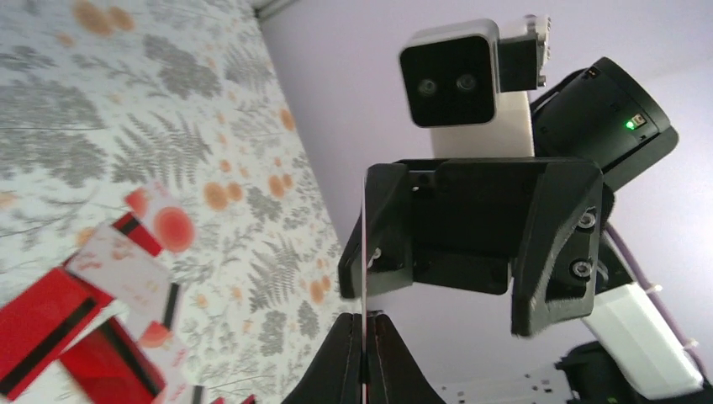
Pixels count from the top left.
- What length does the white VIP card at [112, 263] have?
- Based on the photo, the length of the white VIP card at [112, 263] is estimated at 0.092 m.
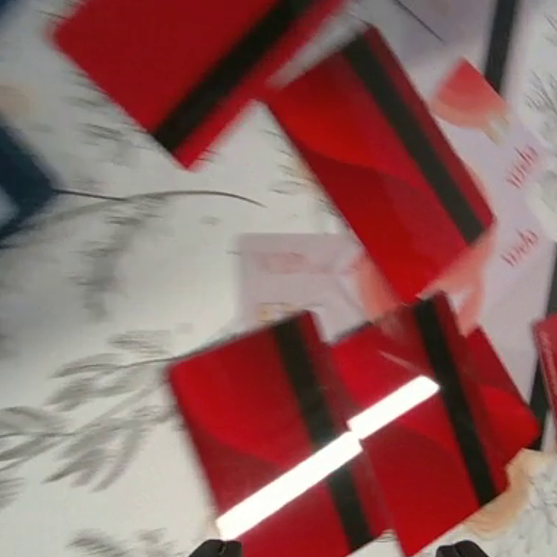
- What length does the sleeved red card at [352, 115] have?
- Based on the photo, the length of the sleeved red card at [352, 115] is estimated at 0.083 m.
